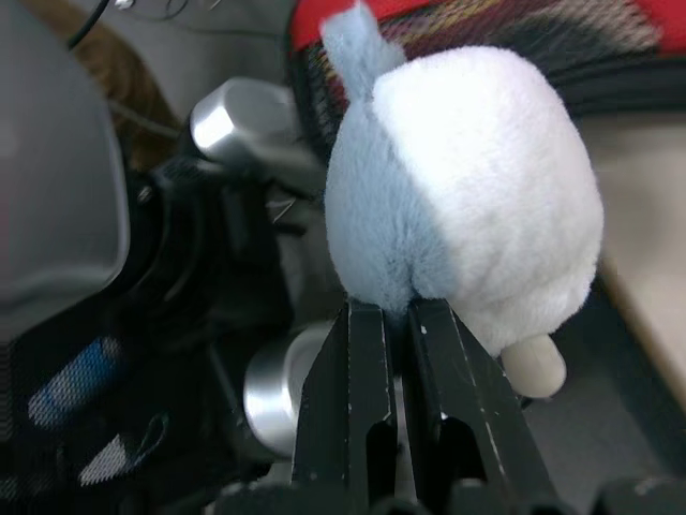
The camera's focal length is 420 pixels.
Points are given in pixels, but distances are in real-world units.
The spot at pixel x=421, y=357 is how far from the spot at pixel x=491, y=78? about 57 mm
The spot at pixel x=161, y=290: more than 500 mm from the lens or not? nope
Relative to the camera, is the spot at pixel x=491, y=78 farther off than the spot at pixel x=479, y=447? yep
